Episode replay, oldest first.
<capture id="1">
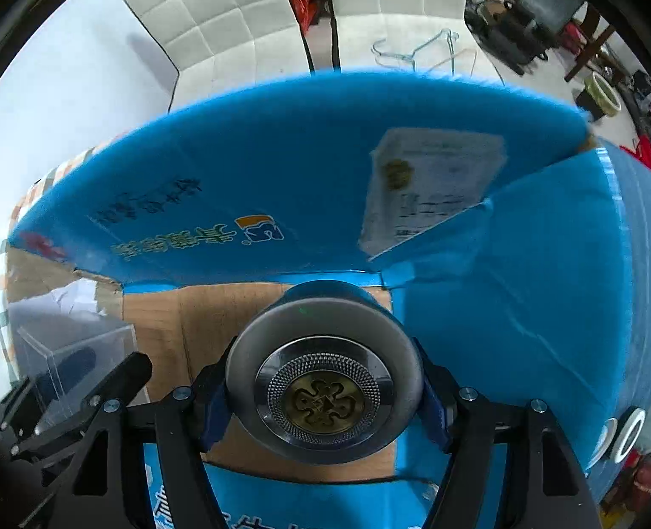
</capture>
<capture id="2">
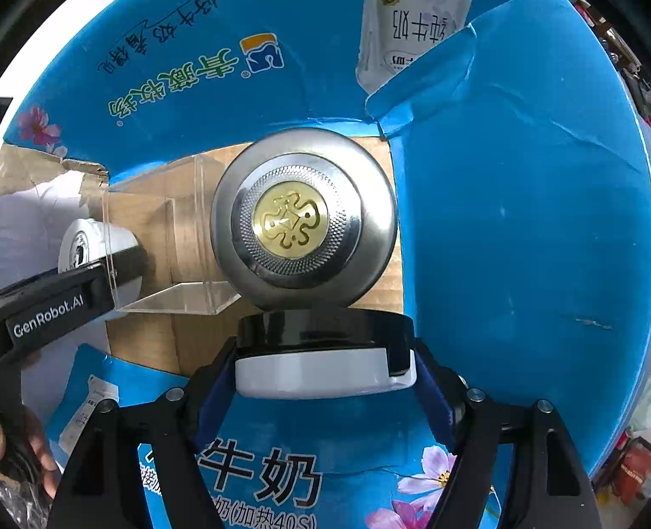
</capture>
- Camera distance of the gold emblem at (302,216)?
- 0.081 m or so.
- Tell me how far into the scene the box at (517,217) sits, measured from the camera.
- The camera is 0.073 m from the box at (517,217).
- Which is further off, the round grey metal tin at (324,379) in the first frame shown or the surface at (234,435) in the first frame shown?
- The surface at (234,435) in the first frame shown, I'd say.
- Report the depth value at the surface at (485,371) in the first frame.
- Roughly 0.085 m.
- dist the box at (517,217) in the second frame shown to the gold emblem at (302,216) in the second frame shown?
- Straight line: 0.075 m.
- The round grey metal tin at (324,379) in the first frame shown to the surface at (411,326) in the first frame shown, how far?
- I get 0.072 m.
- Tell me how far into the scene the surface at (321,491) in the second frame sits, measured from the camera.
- I'd say 0.094 m.
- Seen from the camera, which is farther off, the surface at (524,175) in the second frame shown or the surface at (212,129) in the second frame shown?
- Looks like the surface at (212,129) in the second frame shown.
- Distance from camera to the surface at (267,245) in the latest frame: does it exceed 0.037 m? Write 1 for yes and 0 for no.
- 1
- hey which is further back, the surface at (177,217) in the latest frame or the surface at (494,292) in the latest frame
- The surface at (177,217) in the latest frame, by depth.
